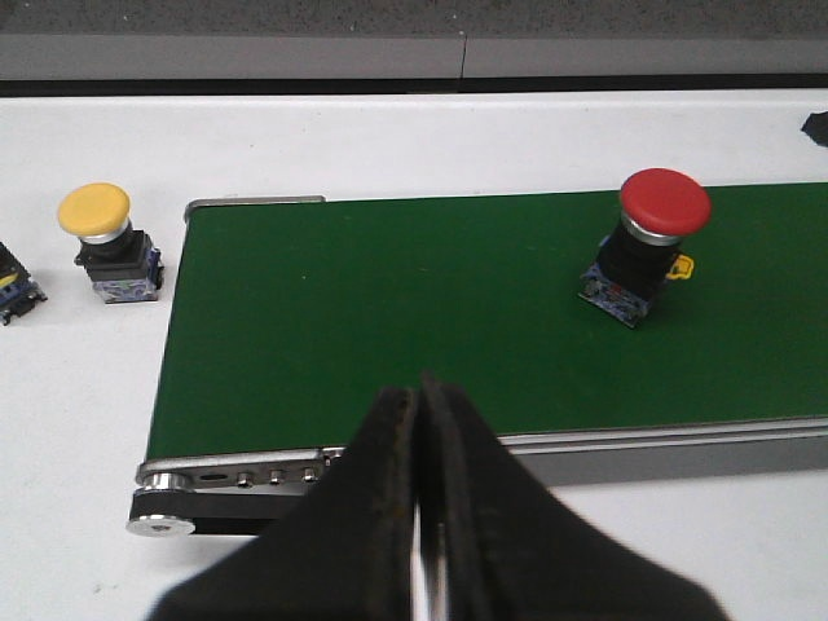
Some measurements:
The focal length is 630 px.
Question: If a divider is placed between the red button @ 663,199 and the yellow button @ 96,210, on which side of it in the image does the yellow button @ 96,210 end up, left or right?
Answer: left

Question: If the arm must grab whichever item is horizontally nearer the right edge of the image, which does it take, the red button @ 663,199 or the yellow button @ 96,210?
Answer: the red button

